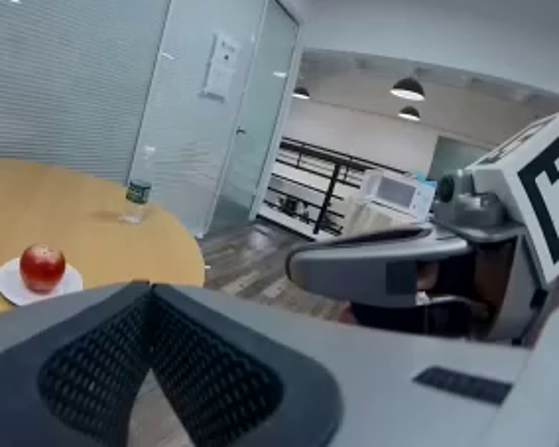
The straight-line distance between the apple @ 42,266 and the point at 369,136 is 600.5 cm.
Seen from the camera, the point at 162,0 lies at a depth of 125.6 cm.
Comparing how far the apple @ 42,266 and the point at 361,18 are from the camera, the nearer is the apple @ 42,266.
